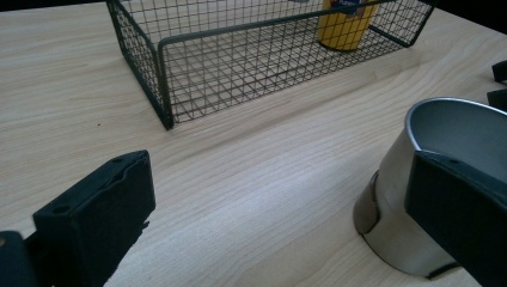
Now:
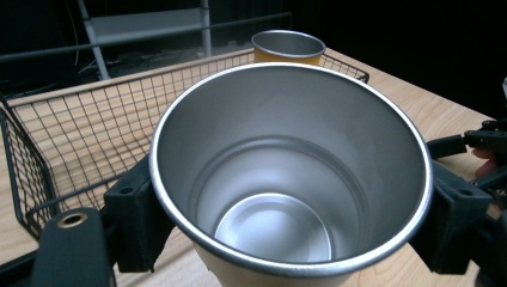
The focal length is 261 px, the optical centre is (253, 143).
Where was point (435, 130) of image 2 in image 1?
[499, 61]
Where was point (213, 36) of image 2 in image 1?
out of view
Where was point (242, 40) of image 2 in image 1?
out of view
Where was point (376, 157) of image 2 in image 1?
out of view
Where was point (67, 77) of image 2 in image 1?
hidden
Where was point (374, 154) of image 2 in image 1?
out of view
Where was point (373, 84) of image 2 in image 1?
[431, 19]
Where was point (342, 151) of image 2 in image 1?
out of view
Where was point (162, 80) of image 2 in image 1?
out of view
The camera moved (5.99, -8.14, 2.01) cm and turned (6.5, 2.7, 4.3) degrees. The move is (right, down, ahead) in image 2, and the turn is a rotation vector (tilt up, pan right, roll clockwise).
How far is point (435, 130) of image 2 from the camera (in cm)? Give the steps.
In image 1: (499, 61)
Lens distortion: small
Corrected for the turn = (499, 61) rotated by (-6.5, -2.7, -4.3) degrees = (465, 79)
Parallax in y = 79 - 130 = -51 px
Pixels from centre = 79 - 143 = -64 px
Depth = (focal length * move down - pixels from centre * move ahead) / parallax = (261 * (-8.14) - (-64) * 2.01) / (-51) = (-2124.54 - (-128.64)) / (-51) = -1995.9 / (-51) = 39.1 cm
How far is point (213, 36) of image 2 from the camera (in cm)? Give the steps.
In image 1: out of view, so can't triangulate
Estimated depth ~ 222.2 cm
